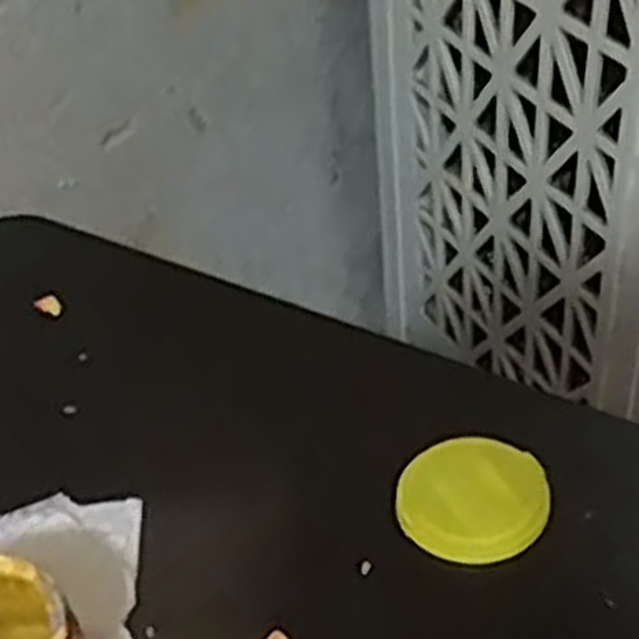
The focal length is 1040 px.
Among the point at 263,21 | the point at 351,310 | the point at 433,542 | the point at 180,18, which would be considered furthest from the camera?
the point at 351,310

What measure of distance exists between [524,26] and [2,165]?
13.37 inches

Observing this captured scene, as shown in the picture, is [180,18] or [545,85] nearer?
[545,85]

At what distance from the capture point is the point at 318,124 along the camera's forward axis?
0.974 m

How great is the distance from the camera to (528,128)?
2.310ft

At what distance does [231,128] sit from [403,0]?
17.2cm

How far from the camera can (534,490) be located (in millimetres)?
448

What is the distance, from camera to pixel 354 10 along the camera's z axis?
928mm

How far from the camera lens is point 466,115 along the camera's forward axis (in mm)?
768

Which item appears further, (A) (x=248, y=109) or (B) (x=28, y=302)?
(A) (x=248, y=109)

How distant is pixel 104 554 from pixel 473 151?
0.451 m

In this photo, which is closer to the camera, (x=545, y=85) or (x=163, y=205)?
(x=545, y=85)

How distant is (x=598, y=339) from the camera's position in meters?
0.722

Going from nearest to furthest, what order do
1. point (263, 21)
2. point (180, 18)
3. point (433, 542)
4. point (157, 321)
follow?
1. point (433, 542)
2. point (157, 321)
3. point (180, 18)
4. point (263, 21)

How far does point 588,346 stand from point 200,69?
1.170 feet

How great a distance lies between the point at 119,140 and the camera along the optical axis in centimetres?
75.9

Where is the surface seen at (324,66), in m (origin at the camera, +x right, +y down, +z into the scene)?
(0.005, -0.224, 0.948)

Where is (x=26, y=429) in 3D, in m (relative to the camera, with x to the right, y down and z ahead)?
(-0.141, 0.054, 0.516)

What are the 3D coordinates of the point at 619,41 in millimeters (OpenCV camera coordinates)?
(171, -158, 595)

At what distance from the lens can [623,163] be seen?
0.629 m

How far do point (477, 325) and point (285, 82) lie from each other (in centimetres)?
26.3

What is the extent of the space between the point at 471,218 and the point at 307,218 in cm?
21.1

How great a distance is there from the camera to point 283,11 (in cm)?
87.6
